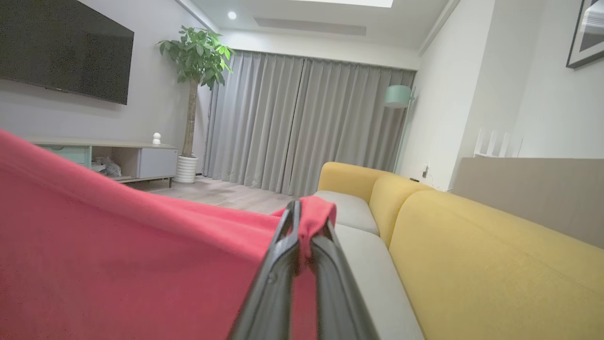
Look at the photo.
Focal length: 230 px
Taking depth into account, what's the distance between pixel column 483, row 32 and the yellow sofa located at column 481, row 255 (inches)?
approximately 60.0 inches

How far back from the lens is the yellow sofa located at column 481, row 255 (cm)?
approximately 52.1 centimeters

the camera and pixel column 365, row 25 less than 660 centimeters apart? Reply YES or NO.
YES

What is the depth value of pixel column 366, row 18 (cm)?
approximately 261.0 centimeters

